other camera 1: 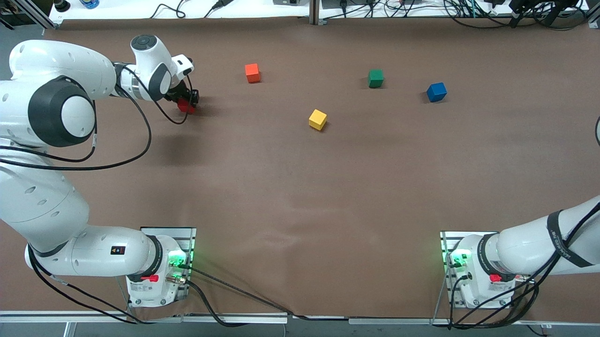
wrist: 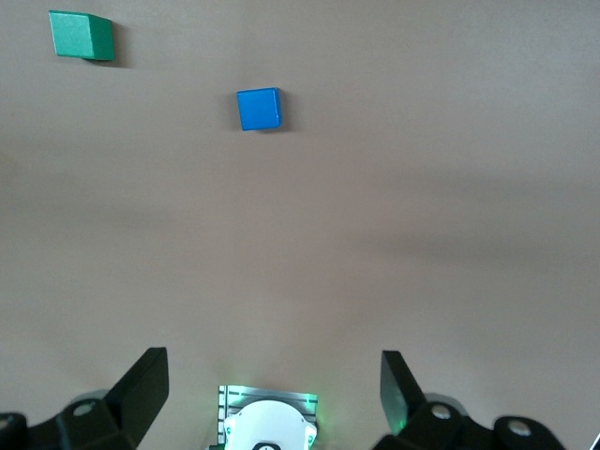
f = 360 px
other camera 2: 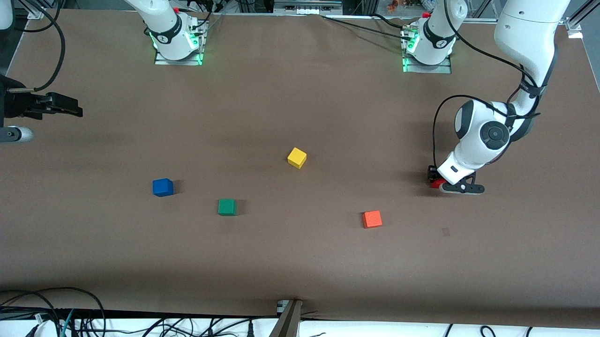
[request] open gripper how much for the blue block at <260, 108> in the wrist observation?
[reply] It's about 5.6cm across.
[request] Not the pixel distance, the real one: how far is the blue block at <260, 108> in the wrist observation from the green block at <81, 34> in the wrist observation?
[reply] My estimate is 23.3cm.
